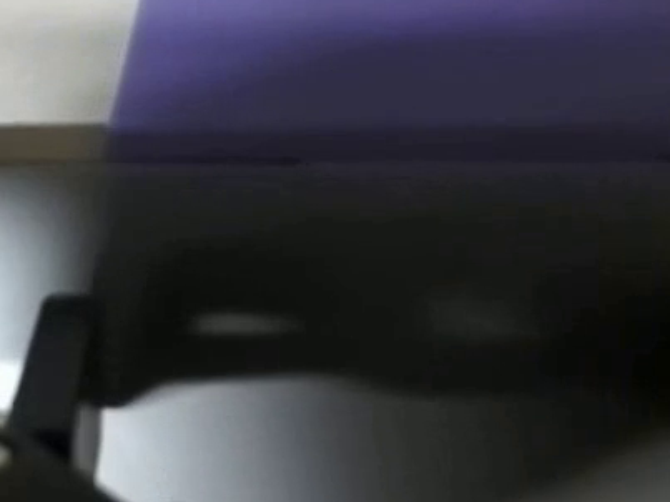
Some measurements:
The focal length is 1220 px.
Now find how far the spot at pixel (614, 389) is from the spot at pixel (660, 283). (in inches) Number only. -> 0.6
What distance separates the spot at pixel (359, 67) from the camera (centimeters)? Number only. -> 17.0
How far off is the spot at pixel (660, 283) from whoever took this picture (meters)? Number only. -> 0.169
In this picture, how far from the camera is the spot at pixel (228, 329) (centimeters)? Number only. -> 16.8
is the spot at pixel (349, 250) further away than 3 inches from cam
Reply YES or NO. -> YES.
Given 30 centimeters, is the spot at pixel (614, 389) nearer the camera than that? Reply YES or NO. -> YES.
